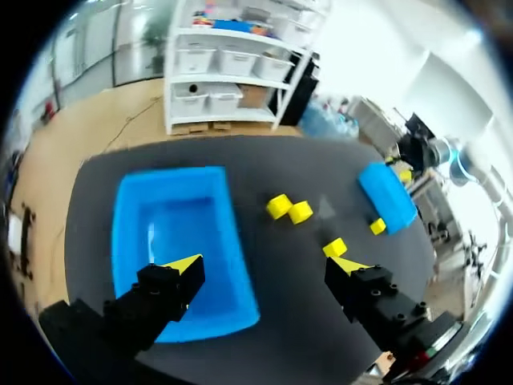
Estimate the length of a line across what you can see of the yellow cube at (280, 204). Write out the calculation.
True size ≈ 4.6 cm
Edges: (269, 213), (288, 199)
Size in pixels = √((288 - 269)² + (213 - 199)²) = 24 px
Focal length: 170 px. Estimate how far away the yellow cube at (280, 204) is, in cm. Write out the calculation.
Distance from the camera = focal length × true size / size in pixels = 170 × 4.6 / 24 = 32.6 cm
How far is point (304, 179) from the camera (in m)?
0.407
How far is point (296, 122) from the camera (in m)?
1.866
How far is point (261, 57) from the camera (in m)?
1.055
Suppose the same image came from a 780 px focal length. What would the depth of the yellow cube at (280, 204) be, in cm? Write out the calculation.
Distance from the camera = focal length × true size / size in pixels = 780 × 4.6 / 24 = 149.5 cm
